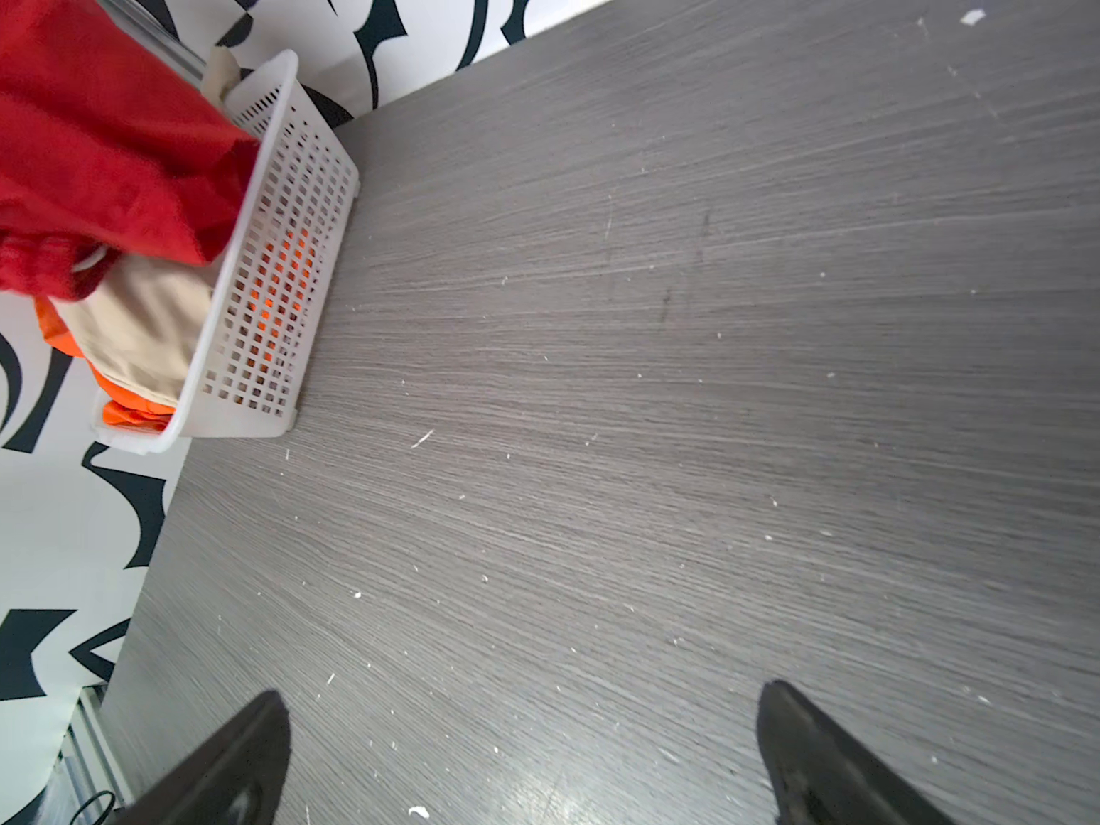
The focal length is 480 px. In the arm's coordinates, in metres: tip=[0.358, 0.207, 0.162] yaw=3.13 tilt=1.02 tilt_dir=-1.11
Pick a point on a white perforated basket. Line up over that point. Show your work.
White perforated basket: pixel (238, 401)
Where the gripper would land: (726, 668)
Gap right in the picture ≈ -0.355 m
Gap up in the picture ≈ 0.192 m
Picture right, in the arm's axes = (cos(yaw), sin(yaw)) = (cos(3.13), sin(3.13)) = (-1.000, 0.012)
Picture up, in the arm's axes = (-sin(yaw), cos(yaw)) = (-0.012, -1.000)
Move = gap right × picture right + gap up × picture up = -0.355 × (-1.000, 0.012) + 0.192 × (-0.012, -1.000) = (0.353, -0.196) m
Target = tip + move = (0.358, 0.207) + (0.353, -0.196) = (0.711, 0.011) m
Distance to move = √(0.353² + (-0.196)²) = 0.404 m
Lined up before moving (within 0.02 m)? 0.404 ≥ 0.02, so no
